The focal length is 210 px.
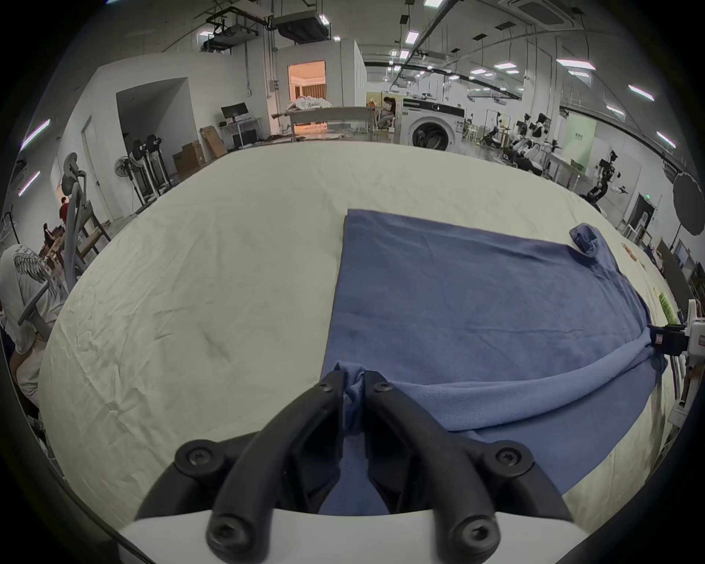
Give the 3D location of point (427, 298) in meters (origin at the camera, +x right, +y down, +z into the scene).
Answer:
(0.067, 0.015, 0.179)

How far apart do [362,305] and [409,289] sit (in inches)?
1.86

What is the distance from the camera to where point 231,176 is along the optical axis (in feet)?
1.481

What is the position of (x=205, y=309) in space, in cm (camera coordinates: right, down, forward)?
(-14.3, 2.6, 16.8)

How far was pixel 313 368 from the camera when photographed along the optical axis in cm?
14.0

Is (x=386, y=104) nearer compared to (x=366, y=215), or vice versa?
(x=366, y=215)

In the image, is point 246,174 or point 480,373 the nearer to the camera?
point 480,373

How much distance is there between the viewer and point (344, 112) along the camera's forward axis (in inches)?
55.07

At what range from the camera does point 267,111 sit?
4.194 m

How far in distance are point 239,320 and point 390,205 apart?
26.0 centimetres

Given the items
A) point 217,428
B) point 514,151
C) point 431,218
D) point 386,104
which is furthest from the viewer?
point 386,104

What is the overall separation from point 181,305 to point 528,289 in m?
0.387

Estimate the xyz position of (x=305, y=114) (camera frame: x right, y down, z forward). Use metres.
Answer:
(-0.419, -1.474, 1.410)

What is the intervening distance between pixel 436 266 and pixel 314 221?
0.166 meters

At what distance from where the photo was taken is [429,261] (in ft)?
0.690

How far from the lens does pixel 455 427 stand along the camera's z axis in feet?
0.392

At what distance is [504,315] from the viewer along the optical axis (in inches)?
6.87

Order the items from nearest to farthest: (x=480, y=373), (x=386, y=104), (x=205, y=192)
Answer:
1. (x=480, y=373)
2. (x=205, y=192)
3. (x=386, y=104)

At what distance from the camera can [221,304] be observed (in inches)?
6.81

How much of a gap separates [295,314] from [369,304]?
6.3 centimetres

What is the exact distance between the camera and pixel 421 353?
0.497 ft

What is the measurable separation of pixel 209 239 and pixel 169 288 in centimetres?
9.5
